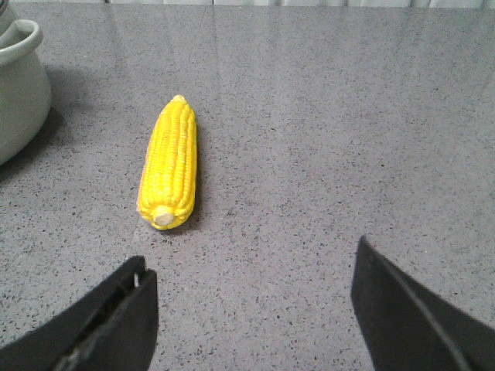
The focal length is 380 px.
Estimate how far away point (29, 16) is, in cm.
67.1
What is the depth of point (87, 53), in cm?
57.4
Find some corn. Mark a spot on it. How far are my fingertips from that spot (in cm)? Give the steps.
Where the fingertips would meet: at (254, 281), depth ≈ 11.7 cm
Corn: at (165, 199), depth ≈ 31.0 cm
Forward = object depth - fingertip depth = 31.0 - 11.7 = 19.3 cm
Right of the fingertips ≈ -6.7 cm
Down from the fingertips ≈ -1.4 cm
Total distance = √(forward² + right² + down²) = √(19.3² + (-6.7)² + (-1.4)²) = 20.5 cm
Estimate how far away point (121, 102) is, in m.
0.48
